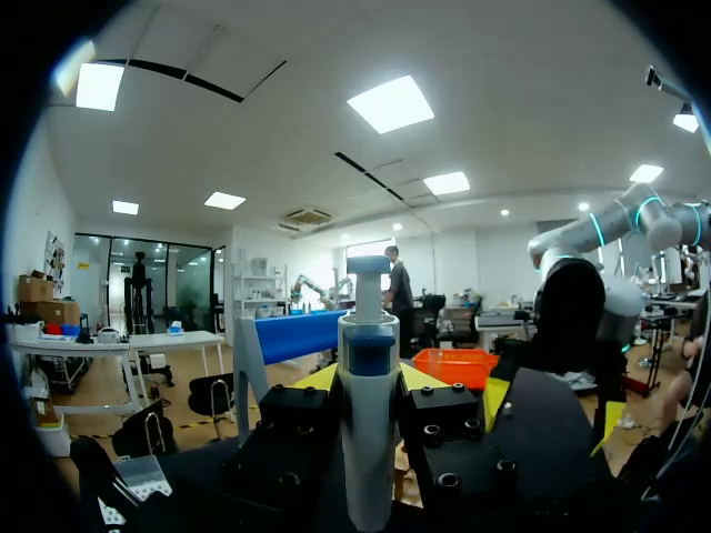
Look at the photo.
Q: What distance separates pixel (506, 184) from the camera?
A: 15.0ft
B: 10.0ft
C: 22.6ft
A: B
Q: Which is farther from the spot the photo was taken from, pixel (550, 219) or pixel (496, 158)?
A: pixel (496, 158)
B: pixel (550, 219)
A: B
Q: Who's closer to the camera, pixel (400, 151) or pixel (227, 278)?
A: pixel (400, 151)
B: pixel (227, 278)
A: A
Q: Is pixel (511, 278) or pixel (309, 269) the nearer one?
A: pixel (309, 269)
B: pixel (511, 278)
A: B
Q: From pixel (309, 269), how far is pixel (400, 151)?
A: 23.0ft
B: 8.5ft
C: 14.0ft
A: C
